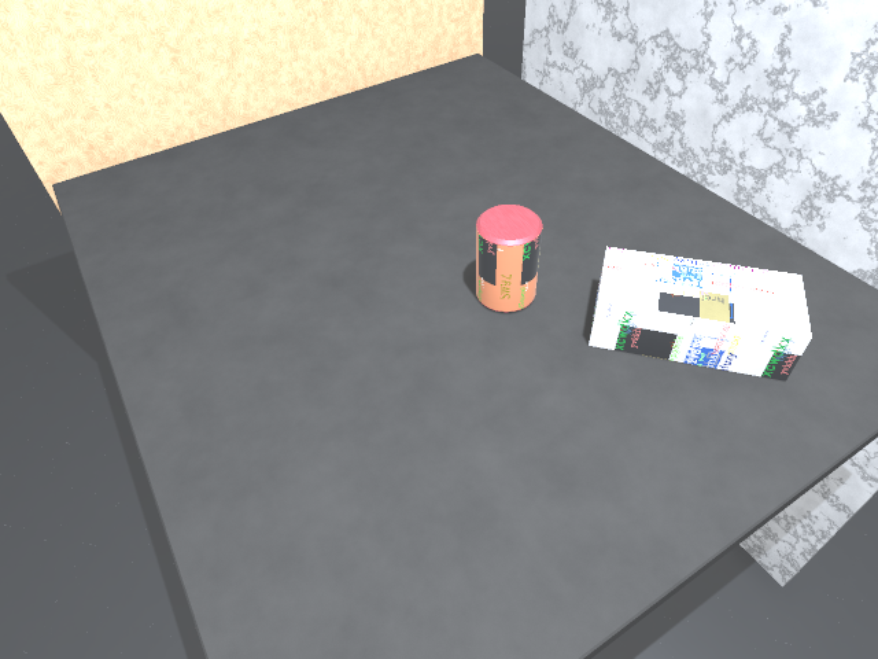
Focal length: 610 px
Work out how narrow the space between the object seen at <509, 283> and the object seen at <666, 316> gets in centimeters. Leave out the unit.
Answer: 7.3
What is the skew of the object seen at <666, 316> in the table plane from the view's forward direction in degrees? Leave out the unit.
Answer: 71
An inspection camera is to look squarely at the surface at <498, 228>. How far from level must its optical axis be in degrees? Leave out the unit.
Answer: 90
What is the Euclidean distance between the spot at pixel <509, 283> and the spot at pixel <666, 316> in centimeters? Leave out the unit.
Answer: 17.3
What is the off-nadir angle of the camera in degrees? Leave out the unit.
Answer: 43
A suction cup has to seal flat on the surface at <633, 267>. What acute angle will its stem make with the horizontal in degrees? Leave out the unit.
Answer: 90
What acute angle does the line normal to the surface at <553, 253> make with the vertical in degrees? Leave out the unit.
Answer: 0
